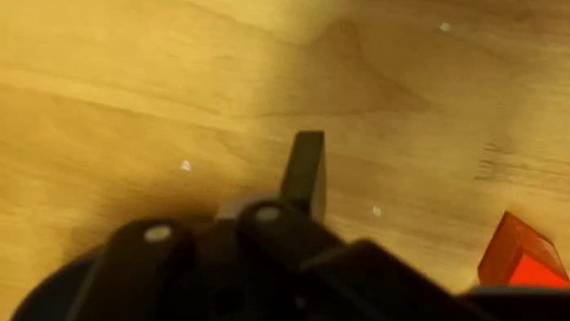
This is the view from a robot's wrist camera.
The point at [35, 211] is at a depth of 36.4 cm.
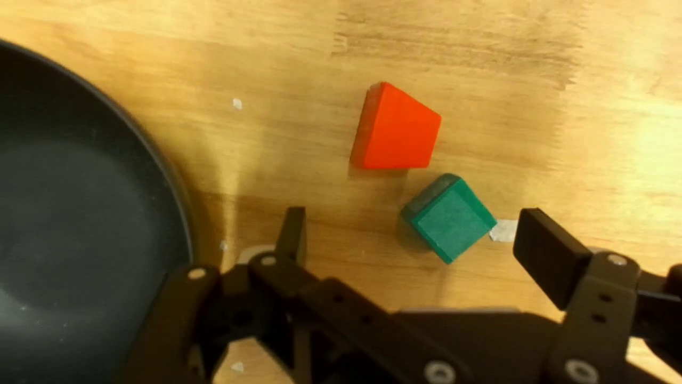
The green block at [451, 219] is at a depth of 19.8 cm.
